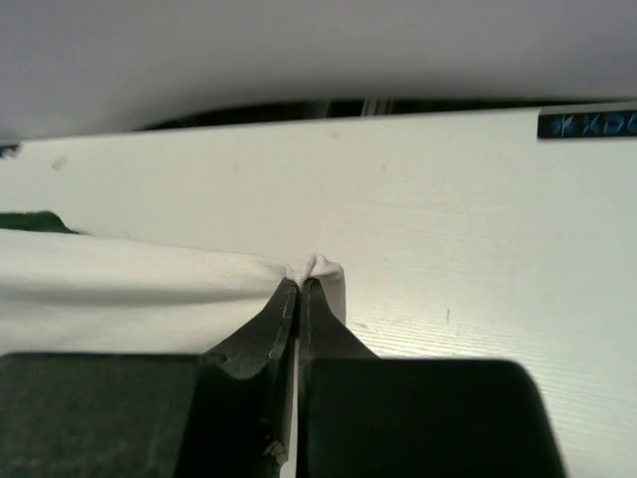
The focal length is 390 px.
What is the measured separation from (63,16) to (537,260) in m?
0.578

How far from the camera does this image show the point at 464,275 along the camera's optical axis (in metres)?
0.330

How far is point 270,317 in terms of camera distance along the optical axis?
0.337 feet

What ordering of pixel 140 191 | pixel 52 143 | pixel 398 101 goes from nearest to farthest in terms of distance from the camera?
pixel 398 101, pixel 140 191, pixel 52 143

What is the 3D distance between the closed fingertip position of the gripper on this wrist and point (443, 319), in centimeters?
20.9

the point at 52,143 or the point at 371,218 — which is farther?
the point at 52,143

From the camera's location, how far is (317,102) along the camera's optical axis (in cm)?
51.2

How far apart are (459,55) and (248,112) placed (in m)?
0.307

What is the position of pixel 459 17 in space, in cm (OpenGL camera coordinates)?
(12.3, 20.0, -33.9)

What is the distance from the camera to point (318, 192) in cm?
42.7

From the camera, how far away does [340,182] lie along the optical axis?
1.381 feet

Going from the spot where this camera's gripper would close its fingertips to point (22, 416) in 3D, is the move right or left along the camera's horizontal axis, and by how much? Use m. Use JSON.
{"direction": "left", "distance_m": 0.017}

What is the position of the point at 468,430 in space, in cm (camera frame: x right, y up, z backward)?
(1.2, -1.4, -3.0)

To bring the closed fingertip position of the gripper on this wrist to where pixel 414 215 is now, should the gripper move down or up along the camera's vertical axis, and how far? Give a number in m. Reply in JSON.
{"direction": "up", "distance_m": 0.045}

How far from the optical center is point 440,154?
1.279 ft

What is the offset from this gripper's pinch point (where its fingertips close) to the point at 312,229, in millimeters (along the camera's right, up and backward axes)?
(-1, 33, -259)

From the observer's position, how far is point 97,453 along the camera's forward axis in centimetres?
2.9

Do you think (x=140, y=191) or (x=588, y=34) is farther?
(x=140, y=191)

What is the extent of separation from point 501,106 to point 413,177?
0.129m

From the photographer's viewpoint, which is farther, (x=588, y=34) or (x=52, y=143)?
(x=52, y=143)

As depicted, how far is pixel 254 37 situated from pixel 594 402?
0.456 meters

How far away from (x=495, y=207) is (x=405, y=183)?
0.088 meters

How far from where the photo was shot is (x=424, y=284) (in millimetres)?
340

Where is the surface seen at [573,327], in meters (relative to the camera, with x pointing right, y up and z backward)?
(0.188, -0.061, -0.285)

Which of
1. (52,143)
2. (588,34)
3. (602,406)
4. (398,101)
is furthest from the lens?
(52,143)

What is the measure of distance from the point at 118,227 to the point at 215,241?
0.565 feet

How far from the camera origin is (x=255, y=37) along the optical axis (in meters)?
0.427
